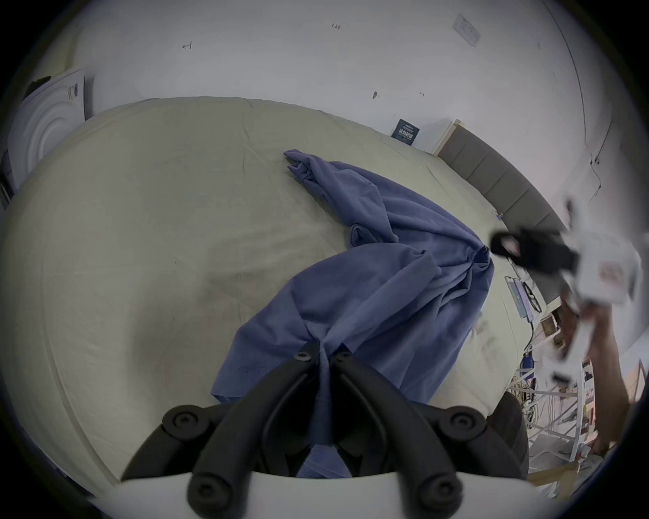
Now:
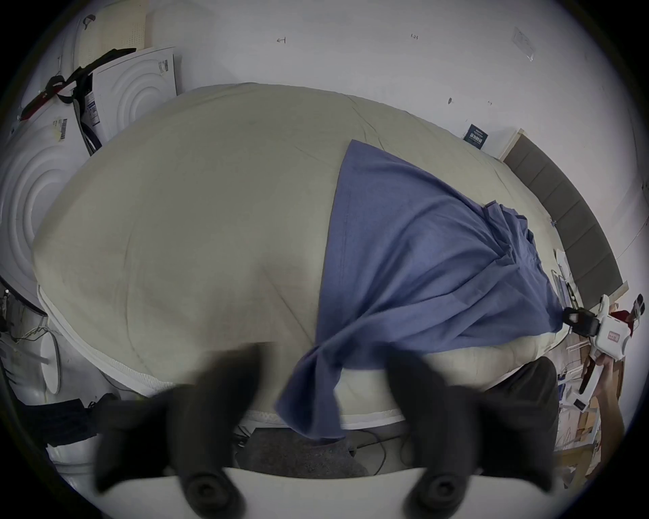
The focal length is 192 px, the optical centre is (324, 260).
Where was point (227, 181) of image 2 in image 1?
out of view
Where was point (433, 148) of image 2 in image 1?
[338, 151]
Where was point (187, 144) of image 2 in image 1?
out of view
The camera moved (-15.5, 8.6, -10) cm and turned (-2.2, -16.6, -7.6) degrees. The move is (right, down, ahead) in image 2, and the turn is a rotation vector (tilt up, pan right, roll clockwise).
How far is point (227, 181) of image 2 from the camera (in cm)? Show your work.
Match in image 1: out of view, so can't triangulate
Estimated depth ≈ 23.3 cm
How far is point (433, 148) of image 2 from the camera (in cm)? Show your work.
Match in image 1: (338, 151)
Lens distortion: too large to triangulate
Estimated depth ≈ 46.4 cm
